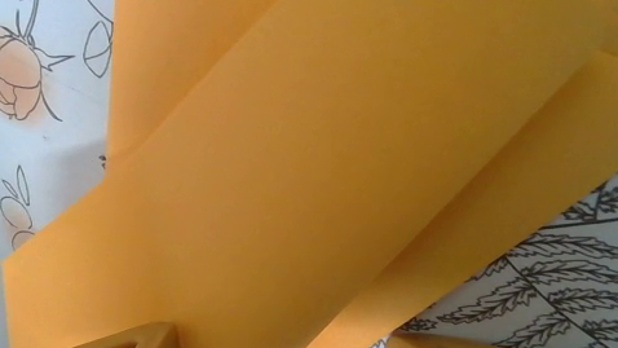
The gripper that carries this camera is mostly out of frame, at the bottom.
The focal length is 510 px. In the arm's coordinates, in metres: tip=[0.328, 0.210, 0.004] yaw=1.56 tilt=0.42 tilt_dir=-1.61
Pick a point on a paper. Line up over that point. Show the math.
Paper: pixel (277, 193)
Going straight down, the gripper lands at: (293, 346)
Error right in the picture ≈ 0.001 m
Error up in the picture ≈ 0.036 m
Picture right, in the arm's axes = (cos(yaw), sin(yaw)) = (cos(1.56), sin(1.56)) = (0.011, 1.000)
Picture up, in the arm's axes = (-sin(yaw), cos(yaw)) = (-1.000, 0.011)
Move = error right × picture right + error up × picture up = 0.001 × (0.011, 1.000) + 0.036 × (-1.000, 0.011) = (-0.036, 0.001) m
Goal = tip + move = (0.328, 0.210) + (-0.036, 0.001) = (0.292, 0.211) m
Length of the move = √((-0.036)² + 0.001²) = 0.036 m
Lined up to begin with (within 0.02 m)? 0.036 ≥ 0.02, so no
